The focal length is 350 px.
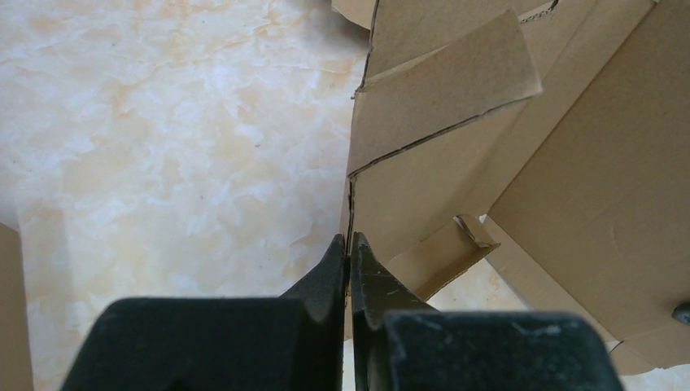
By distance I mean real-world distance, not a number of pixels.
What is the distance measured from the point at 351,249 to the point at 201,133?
226 millimetres

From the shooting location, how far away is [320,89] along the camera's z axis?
343mm

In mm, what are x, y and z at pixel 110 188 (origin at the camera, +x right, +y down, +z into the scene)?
(-182, -5, 263)

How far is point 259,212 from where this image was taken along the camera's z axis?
27.8 centimetres

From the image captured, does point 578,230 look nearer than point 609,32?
No

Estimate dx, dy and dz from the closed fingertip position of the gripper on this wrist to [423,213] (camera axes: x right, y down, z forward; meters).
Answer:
(0.047, -0.008, 0.076)

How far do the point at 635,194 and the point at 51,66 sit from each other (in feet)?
1.461

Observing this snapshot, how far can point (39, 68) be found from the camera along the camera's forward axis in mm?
295

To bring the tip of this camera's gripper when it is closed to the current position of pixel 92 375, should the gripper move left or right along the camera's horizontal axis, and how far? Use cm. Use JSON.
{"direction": "left", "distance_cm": 2.2}

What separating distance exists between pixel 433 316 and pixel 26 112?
0.369 m

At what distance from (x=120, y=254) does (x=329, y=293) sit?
0.738 ft

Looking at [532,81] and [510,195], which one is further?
[510,195]

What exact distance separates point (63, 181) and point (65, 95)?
8.2cm

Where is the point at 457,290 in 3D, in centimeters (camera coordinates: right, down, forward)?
(8.6, 7.6, 28.1)

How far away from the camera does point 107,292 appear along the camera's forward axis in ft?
0.765

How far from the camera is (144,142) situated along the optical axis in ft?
0.932

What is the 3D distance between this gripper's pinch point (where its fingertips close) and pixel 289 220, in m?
0.139

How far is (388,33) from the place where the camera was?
97 mm

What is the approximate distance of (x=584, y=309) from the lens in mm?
271

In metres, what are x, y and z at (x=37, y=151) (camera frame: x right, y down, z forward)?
(-0.239, -0.033, 0.264)

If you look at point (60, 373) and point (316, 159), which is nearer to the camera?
point (60, 373)

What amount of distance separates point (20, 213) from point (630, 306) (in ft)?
1.401

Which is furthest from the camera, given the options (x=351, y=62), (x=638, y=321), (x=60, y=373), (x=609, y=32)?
(x=351, y=62)

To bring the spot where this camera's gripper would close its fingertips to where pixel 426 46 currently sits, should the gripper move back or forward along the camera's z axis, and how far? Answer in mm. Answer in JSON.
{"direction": "back", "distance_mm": 48}

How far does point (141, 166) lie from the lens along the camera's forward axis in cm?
27.6

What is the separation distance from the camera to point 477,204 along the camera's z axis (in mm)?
280

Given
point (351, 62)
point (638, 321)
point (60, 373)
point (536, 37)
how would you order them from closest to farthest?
point (536, 37) → point (60, 373) → point (638, 321) → point (351, 62)
